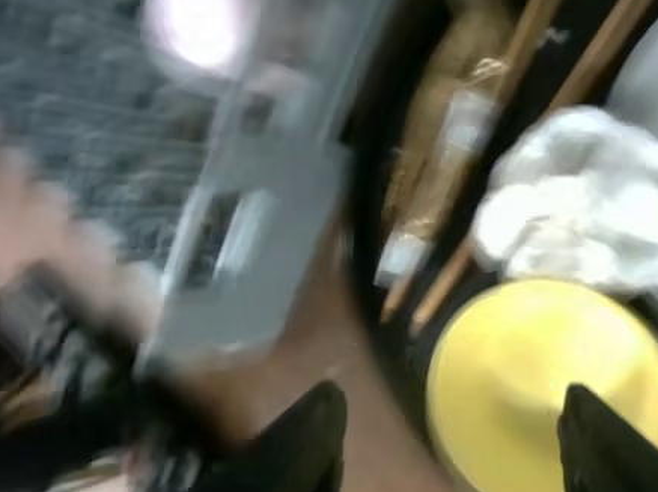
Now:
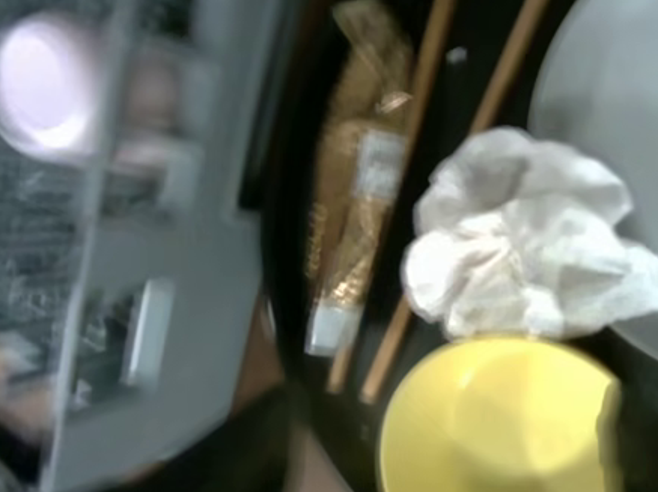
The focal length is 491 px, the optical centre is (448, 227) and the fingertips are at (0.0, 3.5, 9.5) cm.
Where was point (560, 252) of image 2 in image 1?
[621, 220]
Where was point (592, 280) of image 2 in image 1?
[643, 248]
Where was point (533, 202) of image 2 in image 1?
[606, 173]
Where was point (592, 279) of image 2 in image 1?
[643, 247]
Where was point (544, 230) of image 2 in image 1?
[611, 199]
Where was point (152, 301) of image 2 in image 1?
[252, 207]
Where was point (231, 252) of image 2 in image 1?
[317, 177]
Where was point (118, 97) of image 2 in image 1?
[262, 29]
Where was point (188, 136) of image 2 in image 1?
[303, 67]
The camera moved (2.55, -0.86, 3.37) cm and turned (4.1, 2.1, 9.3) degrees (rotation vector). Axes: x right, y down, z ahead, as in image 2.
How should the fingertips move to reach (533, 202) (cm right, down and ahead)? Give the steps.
In image 1: (606, 173)
Lens distortion: small
Corrected for the turn = (606, 173) rotated by (-4.1, -2.1, -9.3) degrees = (578, 186)
Disparity in x = 578 - 533 = 45 px
Pixels from centre = 578 - 448 = 130 px
Depth = (focal length * move right - pixels from centre * move ahead) / disparity = (491 * 2.55 - 130 * 3.37) / 45 = (1252.05 - 438.1) / 45 = 813.95 / 45 = 18.1 cm
Right of the camera = (x - centre x) * depth / focal length = (533 - 448) * 18.1 / 491 = 3.1 cm
Down from the camera = (y - centre y) * depth / focal length = (202 - 227) * 18.1 / 491 = -0.9 cm
From the fingertips = (right, down, depth) - fingertips = (3.1, -0.9, 18.1) - (0.0, 3.5, 9.5) = (3.1, -4.4, 8.6) cm
If I closed now, would that point be between the fingertips? no
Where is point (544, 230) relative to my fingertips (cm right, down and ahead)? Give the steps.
In image 1: (611, 199)
Lens distortion: small
Corrected for the turn = (611, 199) rotated by (-4.1, -2.1, -9.3) degrees = (587, 210)
Disparity in x = 587 - 544 = 43 px
Pixels from centre = 587 - 448 = 139 px
Depth = (focal length * move right - pixels from centre * move ahead) / disparity = (491 * 2.55 - 139 * 3.37) / 43 = (1252.05 - 468.43) / 43 = 783.62 / 43 = 18.2 cm
Right of the camera = (x - centre x) * depth / focal length = (544 - 448) * 18.2 / 491 = 3.6 cm
Down from the camera = (y - centre y) * depth / focal length = (230 - 227) * 18.2 / 491 = 0.1 cm
From the fingertips = (right, down, depth) - fingertips = (3.6, 0.1, 18.2) - (0.0, 3.5, 9.5) = (3.6, -3.4, 8.7) cm
If I closed now, would that point be between the fingertips? no
